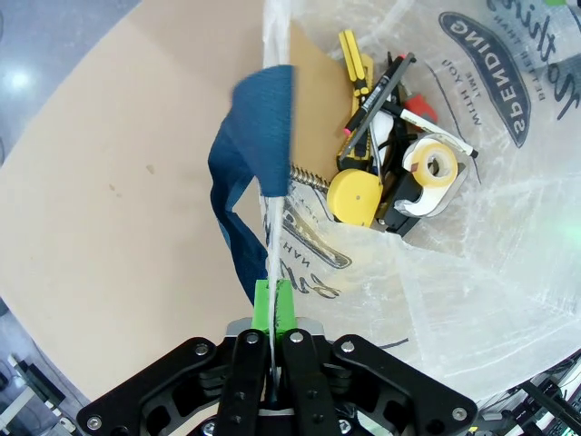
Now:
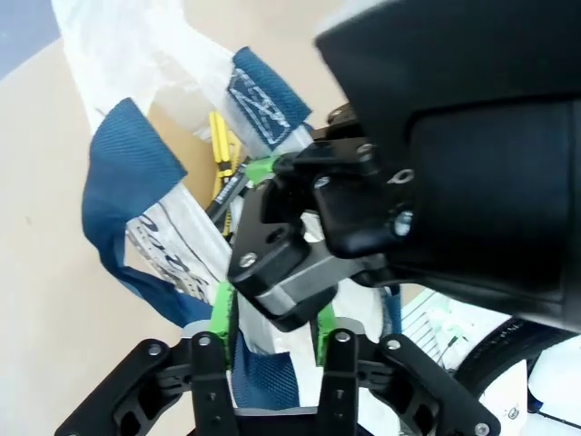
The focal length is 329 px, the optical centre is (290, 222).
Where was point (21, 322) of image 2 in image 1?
[150, 282]
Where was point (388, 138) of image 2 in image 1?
moved
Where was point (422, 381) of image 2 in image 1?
on the gripper
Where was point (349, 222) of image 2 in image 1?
moved
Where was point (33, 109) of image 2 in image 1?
[138, 61]
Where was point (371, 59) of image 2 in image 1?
moved
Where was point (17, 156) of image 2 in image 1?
[129, 109]
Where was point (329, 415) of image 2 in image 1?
on the gripper
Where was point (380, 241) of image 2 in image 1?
moved
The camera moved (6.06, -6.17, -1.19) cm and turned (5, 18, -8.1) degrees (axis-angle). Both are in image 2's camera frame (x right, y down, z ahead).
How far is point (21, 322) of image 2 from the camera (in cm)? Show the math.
Same point in image 1: (150, 282)
Lens distortion: too large to triangulate
Estimated depth ≈ 32.2 cm
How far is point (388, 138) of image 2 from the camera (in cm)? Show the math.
Same point in image 1: it moved, so can't triangulate
Estimated depth ≈ 7.2 cm
